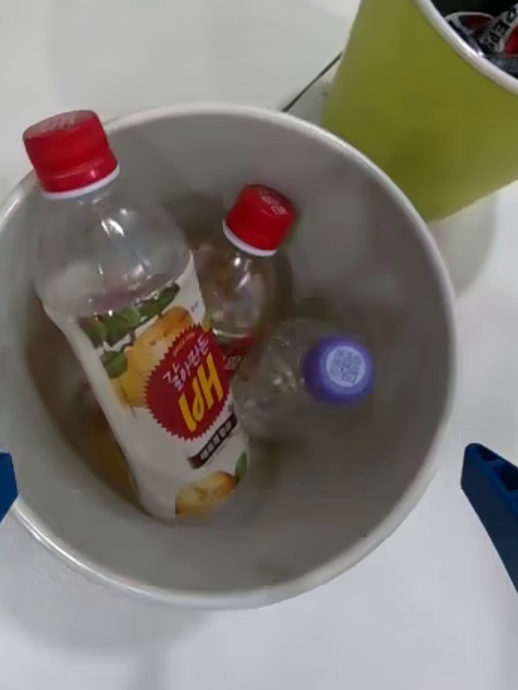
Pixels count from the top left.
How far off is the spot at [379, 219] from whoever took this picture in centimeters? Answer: approx. 28.4 centimetres
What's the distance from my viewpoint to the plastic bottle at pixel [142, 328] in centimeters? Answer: approx. 24.3 centimetres
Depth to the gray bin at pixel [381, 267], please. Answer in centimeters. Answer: approx. 29.9 centimetres
